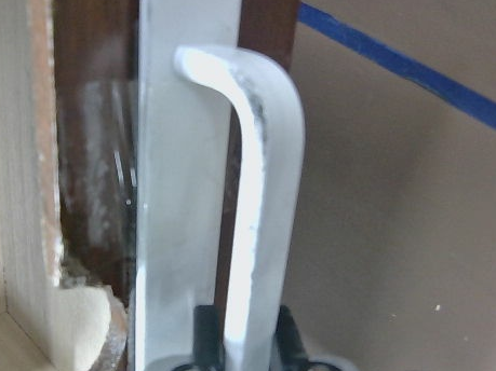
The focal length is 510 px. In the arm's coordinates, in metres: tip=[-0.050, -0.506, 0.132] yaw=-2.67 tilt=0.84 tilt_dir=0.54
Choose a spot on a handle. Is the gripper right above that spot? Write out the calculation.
Handle: pixel (268, 221)
Where the gripper would land: (443, 237)
Error right in the image ≈ 0.029 m (measured parallel to the ground, though from here the point appears left of the landing spot)
Error up in the image ≈ 0.047 m
Image right, in the arm's axes = (cos(yaw), sin(yaw)) = (cos(-2.67), sin(-2.67)) = (-0.891, -0.454)
Image up, in the arm's axes = (-sin(yaw), cos(yaw)) = (0.454, -0.891)
Move = error right · image right + error up · image up = 0.029 · (-0.891, -0.454) + 0.047 · (0.454, -0.891) = (-0.005, -0.055) m
Goal = tip + move = (-0.050, -0.506) + (-0.005, -0.055) = (-0.055, -0.561) m
Distance to move = √((-0.005)² + (-0.055)²) = 0.055 m
Lined up (within 0.02 m)? 0.055 ≥ 0.02, so no
